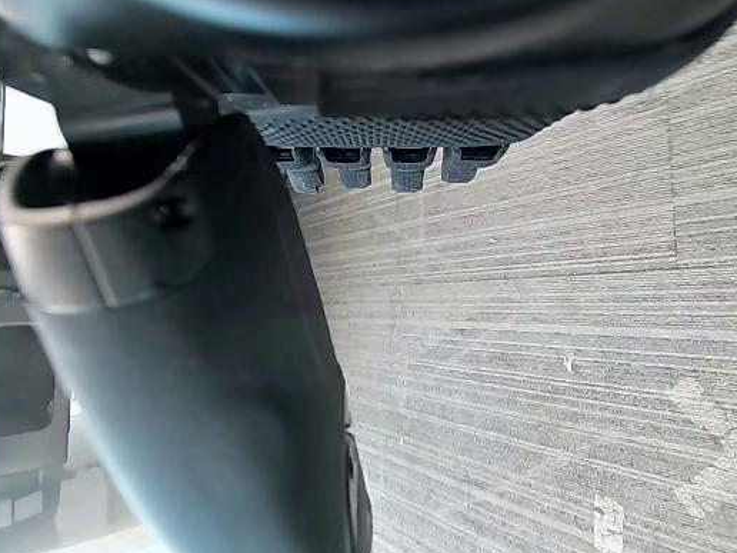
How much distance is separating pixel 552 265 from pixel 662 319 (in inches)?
6.66

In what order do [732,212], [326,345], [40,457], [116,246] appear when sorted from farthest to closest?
1. [40,457]
2. [732,212]
3. [326,345]
4. [116,246]

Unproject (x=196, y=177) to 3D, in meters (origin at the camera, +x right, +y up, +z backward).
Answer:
(-0.020, 0.012, -0.051)

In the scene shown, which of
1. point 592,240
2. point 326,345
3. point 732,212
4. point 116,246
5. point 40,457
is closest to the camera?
point 116,246

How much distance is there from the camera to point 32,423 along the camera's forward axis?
88.3 centimetres

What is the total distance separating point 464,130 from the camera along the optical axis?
3.76 inches

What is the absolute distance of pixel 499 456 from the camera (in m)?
0.754

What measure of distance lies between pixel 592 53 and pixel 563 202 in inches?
26.31

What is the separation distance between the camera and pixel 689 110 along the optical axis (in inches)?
21.32

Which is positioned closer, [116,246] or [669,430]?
[116,246]

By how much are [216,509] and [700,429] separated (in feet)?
2.173

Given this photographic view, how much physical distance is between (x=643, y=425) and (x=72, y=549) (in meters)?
1.030

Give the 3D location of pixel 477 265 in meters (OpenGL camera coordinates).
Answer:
(0.201, 0.020, -0.789)

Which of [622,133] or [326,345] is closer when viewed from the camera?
[326,345]

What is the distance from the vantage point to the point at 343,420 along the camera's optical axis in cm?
7.8

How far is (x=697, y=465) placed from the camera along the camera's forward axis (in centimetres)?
53.6

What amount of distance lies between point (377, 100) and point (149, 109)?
0.102ft

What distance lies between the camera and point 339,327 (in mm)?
1124

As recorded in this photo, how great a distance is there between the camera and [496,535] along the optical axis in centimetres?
75.7

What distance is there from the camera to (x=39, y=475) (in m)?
0.975

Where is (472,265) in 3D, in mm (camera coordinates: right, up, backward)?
(192, 20, -798)

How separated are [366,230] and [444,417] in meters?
0.459
